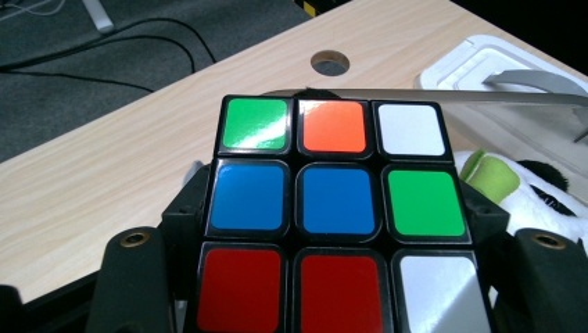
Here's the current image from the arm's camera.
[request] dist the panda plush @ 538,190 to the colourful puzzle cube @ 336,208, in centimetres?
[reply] Approx. 16.5 centimetres
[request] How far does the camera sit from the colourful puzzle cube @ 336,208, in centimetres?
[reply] Approx. 7.2 centimetres
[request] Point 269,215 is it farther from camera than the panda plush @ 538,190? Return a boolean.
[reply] False
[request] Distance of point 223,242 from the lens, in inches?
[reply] Approx. 2.6 inches
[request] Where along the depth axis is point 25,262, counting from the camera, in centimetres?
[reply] Approx. 24.6 centimetres
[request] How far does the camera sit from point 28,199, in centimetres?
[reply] Approx. 27.5 centimetres
